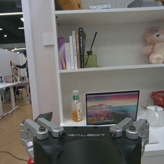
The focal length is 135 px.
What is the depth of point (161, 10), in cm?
81.6
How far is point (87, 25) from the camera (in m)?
1.022
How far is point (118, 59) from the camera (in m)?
1.065
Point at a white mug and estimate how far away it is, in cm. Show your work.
Pixel: (154, 115)
Edges: (155, 106), (155, 126)
Size in the image = 126 − 106 = 20 px
Physical size ≈ 11.3 cm
Depth = focal length × physical size / size in the image = 135 × 11.3 / 20 = 76.3 cm
